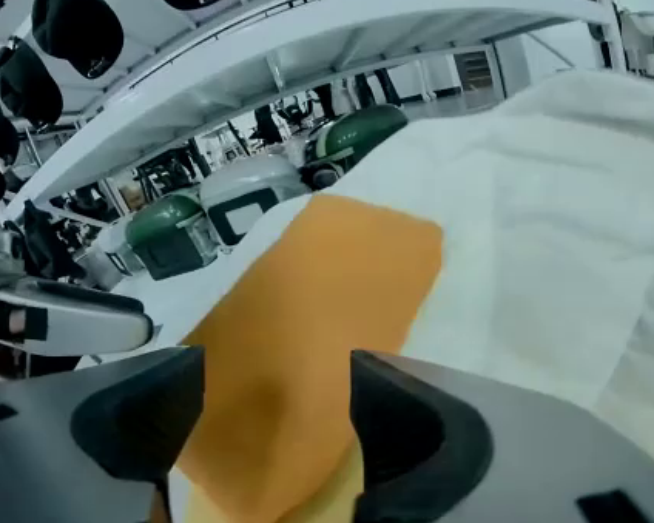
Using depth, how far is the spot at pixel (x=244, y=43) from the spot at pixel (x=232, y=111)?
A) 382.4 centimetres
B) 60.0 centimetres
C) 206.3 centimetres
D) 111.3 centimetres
B)
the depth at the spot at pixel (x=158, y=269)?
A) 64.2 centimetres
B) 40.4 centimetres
A)
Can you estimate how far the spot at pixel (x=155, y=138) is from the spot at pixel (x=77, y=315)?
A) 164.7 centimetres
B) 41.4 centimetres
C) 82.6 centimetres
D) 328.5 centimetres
C)
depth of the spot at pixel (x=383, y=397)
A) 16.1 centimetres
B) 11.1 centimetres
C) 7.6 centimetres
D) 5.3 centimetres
C)
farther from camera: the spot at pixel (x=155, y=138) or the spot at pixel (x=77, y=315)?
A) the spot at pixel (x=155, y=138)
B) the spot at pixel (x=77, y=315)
A)
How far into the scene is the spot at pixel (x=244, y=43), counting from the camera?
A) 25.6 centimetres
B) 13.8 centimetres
A)
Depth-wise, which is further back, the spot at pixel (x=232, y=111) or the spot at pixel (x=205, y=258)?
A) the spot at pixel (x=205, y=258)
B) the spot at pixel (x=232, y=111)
B)
